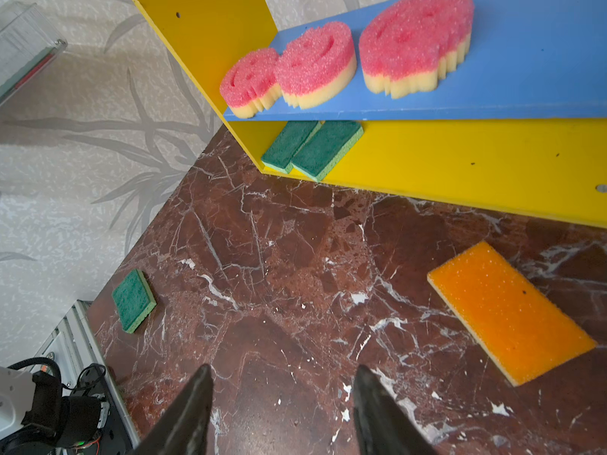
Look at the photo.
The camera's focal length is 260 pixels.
- Edge to edge, how wide is the orange-topped foam sponge at <530, 337>, in centimeters? Number only.
= 7.2
- Which is the far one, the blue board or the green-topped sponge at <338, 135>?
= green-topped sponge
- What's the distance between the orange-topped foam sponge at <530, 337> and the green-topped sponge at <338, 135>, in centimeters? Number only.
= 34.4
